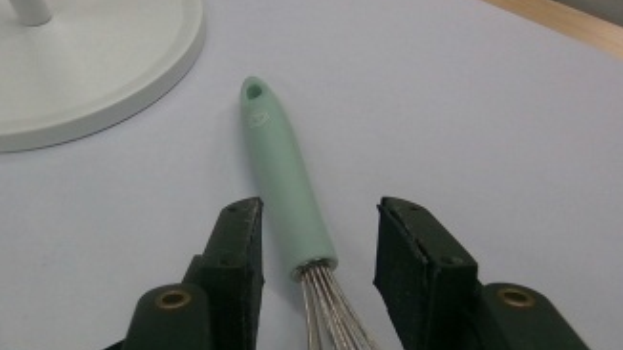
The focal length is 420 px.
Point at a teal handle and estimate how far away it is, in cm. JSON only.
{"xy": [285, 186], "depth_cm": 18.3}
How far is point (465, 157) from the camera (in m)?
0.223
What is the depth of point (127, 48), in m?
0.247
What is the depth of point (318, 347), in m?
0.153
